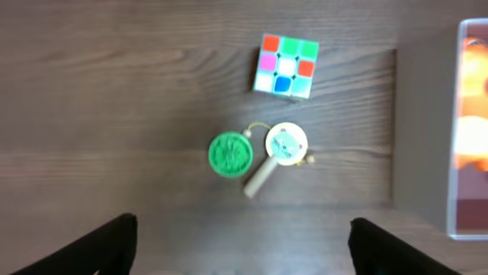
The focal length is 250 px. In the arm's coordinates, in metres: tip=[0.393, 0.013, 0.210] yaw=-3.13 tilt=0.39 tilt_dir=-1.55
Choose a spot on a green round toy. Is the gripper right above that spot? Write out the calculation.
Green round toy: at (231, 149)
Spot straight below the gripper: (244, 155)
Gap right in the picture ~ -0.016 m
Gap up in the picture ~ 0.007 m
Picture right, in the arm's axes = (cos(yaw), sin(yaw)) = (cos(-3.13), sin(-3.13)) = (-1.000, -0.012)
Picture up, in the arm's axes = (-sin(yaw), cos(yaw)) = (0.012, -1.000)
Move = gap right * picture right + gap up * picture up = -0.016 * (-1.000, -0.012) + 0.007 * (0.012, -1.000) = (0.016, -0.007) m
New position = tip + move = (0.393, 0.013) + (0.016, -0.007) = (0.409, 0.006) m
Length of the move = sqrt(0.016**2 + (-0.007)**2) = 0.017 m
Lined up (within 0.02 m)? 0.017 < 0.02, so yes
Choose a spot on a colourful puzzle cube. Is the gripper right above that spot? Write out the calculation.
Colourful puzzle cube: at (288, 53)
Spot straight below the gripper: (244, 155)
Gap right in the picture ~ 0.041 m
Gap up in the picture ~ 0.107 m
Picture right, in the arm's axes = (cos(yaw), sin(yaw)) = (cos(-3.13), sin(-3.13)) = (-1.000, -0.012)
Picture up, in the arm's axes = (-sin(yaw), cos(yaw)) = (0.012, -1.000)
Move = gap right * picture right + gap up * picture up = 0.041 * (-1.000, -0.012) + 0.107 * (0.012, -1.000) = (-0.040, -0.107) m
New position = tip + move = (0.393, 0.013) + (-0.040, -0.107) = (0.353, -0.094) m
Length of the move = sqrt((-0.040)**2 + (-0.107)**2) = 0.114 m
Lined up (within 0.02 m)? 0.114 >= 0.02, so no
